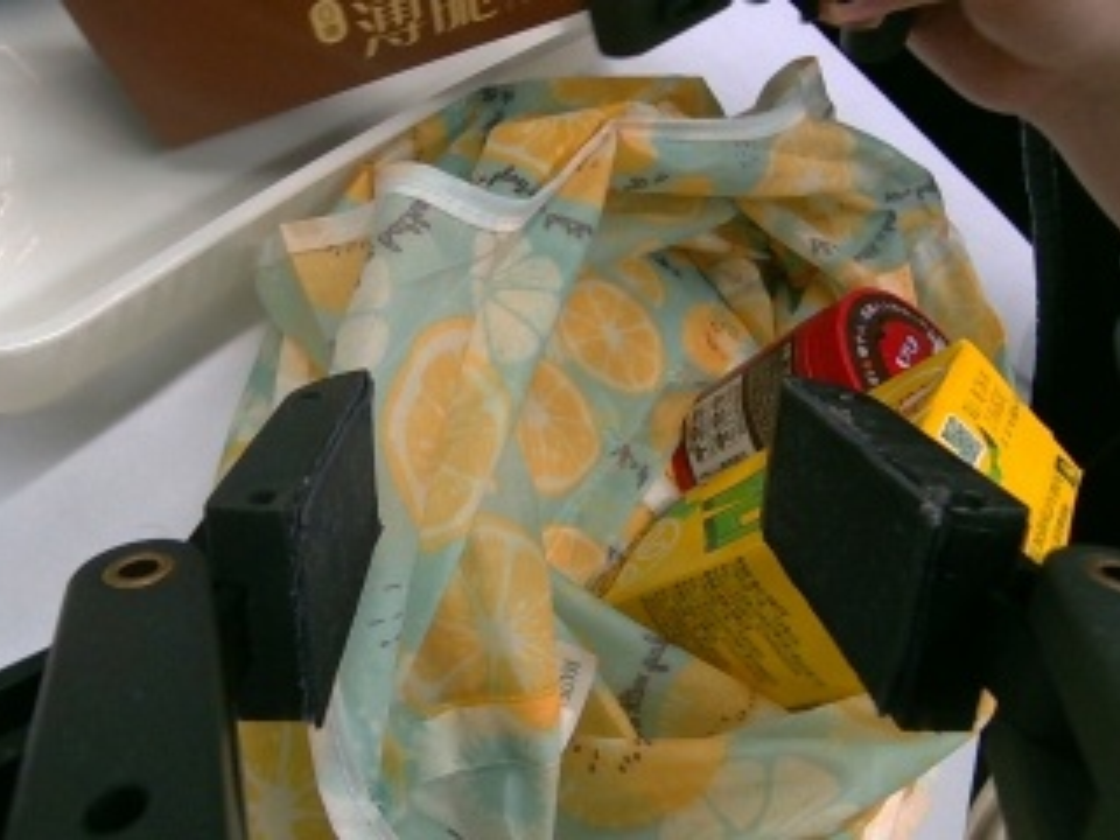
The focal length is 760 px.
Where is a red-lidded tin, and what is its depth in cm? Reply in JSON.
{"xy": [859, 341], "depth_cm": 21.1}
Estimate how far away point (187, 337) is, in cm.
19.7
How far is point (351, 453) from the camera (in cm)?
9.0
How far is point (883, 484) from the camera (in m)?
0.080
